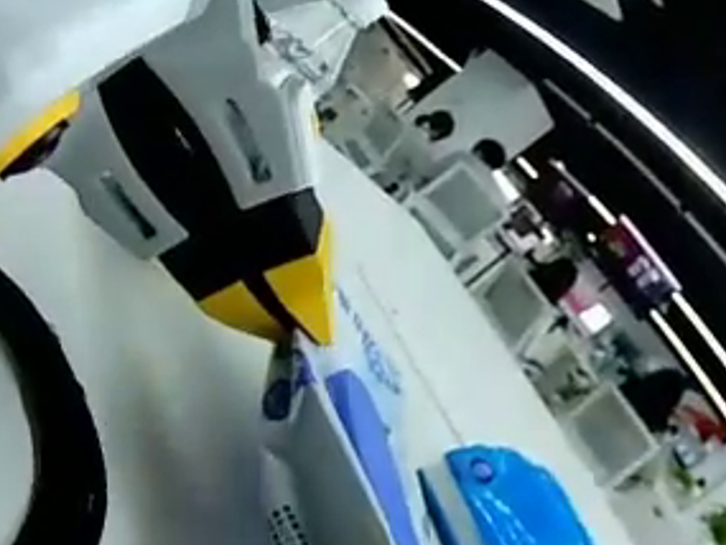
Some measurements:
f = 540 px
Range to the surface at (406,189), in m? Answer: 3.300 m
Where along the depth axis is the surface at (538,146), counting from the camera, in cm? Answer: 488.4 cm
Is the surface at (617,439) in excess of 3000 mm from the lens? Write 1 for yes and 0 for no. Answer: 0
